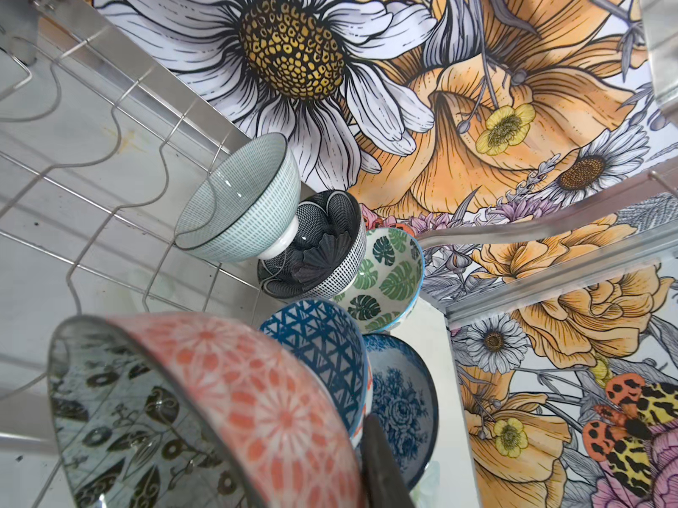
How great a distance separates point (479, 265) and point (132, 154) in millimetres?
553

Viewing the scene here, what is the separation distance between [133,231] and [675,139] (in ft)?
1.986

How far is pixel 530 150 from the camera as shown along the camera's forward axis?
0.366 metres

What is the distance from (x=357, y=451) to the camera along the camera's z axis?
0.077 meters

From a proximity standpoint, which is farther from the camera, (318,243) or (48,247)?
(318,243)

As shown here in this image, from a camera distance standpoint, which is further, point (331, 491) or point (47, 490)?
point (47, 490)

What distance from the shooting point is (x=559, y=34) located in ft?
0.911

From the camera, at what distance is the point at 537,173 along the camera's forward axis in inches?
15.41

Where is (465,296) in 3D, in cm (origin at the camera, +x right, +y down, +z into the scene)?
(28.8, 9.4, 63.8)

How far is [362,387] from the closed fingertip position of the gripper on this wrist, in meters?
0.069

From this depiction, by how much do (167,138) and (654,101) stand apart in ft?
1.706

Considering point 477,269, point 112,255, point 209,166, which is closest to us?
point 112,255

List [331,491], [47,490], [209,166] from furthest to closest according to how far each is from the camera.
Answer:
1. [209,166]
2. [47,490]
3. [331,491]

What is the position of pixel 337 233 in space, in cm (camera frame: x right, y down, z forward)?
(-0.1, -1.9, 30.5)

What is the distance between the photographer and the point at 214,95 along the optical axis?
1.085ft

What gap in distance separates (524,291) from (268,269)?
1.755ft

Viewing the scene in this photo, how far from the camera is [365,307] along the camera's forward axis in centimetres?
32.9

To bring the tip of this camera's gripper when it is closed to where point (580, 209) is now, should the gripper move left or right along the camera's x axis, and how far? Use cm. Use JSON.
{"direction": "right", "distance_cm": 19.4}

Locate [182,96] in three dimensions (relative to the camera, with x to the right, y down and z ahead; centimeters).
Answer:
(-13.9, -13.1, 26.4)

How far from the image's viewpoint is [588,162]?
0.376 meters

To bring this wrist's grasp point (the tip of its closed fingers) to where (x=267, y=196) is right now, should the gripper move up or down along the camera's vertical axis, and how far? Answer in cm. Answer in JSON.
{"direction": "up", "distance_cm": 8.9}

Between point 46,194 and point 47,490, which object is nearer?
point 47,490

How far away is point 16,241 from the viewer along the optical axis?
186 millimetres

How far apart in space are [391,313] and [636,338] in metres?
0.444

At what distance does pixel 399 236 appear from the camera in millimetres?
310

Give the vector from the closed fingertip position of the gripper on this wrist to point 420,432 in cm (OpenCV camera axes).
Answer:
(6.2, 7.4, 12.0)

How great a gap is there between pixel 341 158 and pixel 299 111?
7.5cm
